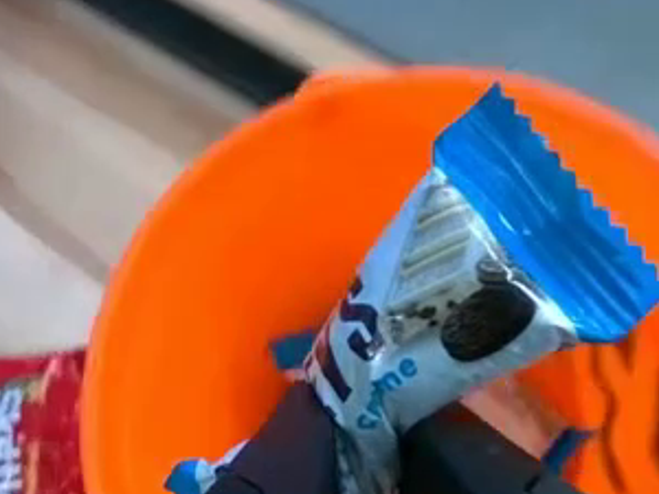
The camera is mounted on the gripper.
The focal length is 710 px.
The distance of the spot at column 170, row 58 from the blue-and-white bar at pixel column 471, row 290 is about 10.3 inches.
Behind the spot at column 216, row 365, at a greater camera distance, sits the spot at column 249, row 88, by 3.7 inches.
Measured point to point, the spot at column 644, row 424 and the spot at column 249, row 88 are 7.6 inches apart.
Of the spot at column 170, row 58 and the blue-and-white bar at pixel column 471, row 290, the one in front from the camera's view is the blue-and-white bar at pixel column 471, row 290.
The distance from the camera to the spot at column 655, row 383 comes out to 7.5 inches.
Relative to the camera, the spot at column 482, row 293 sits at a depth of 3.2 inches.
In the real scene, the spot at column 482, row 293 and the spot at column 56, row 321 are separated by 9.5 inches, point to point.
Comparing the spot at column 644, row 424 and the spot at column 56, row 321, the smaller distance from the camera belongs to the spot at column 644, row 424.
